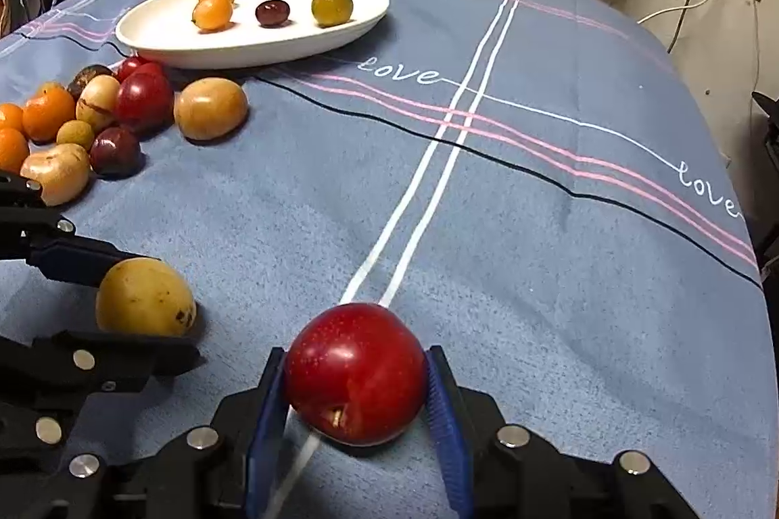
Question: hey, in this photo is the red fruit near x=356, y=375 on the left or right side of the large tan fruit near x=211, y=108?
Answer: right

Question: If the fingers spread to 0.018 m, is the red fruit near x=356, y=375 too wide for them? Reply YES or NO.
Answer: YES

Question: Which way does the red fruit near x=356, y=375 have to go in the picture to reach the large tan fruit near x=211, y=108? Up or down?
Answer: up

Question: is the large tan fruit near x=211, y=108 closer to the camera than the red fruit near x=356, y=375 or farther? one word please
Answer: farther

